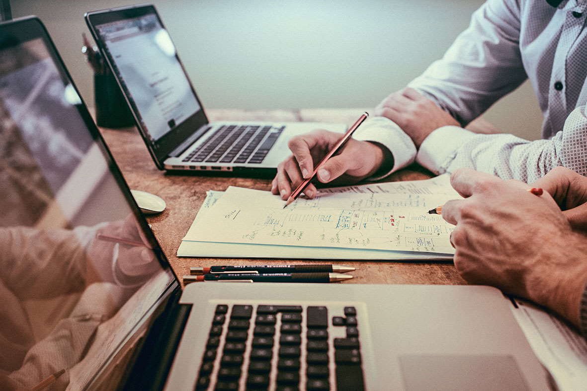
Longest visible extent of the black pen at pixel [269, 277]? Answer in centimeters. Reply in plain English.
My estimate is 14.6 cm.

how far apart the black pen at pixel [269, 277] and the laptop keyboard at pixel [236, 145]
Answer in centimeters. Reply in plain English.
Straight line: 32.1 cm.

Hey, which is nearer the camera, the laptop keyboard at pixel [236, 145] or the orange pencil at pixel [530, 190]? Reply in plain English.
The nearer one is the orange pencil.

